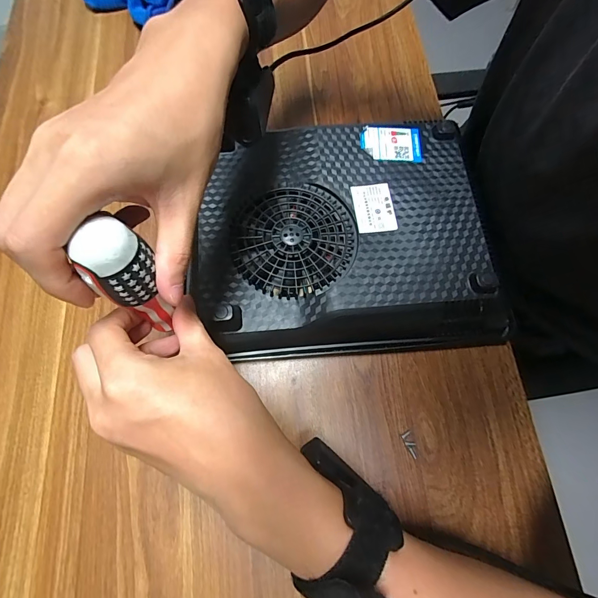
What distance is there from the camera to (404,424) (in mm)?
342

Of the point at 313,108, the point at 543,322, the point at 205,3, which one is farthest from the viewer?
the point at 313,108

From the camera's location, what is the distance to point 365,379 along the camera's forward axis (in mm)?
355

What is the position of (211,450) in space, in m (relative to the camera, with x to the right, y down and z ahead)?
(-0.045, 0.077, 0.176)

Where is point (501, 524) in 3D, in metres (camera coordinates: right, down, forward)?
(0.186, 0.206, 0.317)

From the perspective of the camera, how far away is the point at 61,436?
32.6cm

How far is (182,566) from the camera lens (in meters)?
0.297

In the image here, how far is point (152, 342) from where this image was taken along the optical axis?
0.245 metres

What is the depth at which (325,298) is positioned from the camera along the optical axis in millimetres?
328

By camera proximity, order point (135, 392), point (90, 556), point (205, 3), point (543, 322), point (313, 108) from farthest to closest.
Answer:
point (313, 108)
point (543, 322)
point (90, 556)
point (205, 3)
point (135, 392)

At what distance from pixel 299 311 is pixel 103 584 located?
28.4cm

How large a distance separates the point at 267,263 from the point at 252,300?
38mm

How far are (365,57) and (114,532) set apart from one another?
25.31 inches

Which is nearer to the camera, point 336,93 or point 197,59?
point 197,59

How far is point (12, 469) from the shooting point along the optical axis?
0.316 meters

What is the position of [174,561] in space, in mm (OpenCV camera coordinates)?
(-107, 225, 297)

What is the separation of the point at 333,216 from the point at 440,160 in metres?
0.140

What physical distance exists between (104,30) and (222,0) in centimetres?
45.7

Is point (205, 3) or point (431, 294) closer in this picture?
point (205, 3)

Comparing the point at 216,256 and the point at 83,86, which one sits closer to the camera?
the point at 216,256

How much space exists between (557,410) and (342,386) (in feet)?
1.499

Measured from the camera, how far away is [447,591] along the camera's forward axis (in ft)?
0.569

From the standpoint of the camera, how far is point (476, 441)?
34.1cm
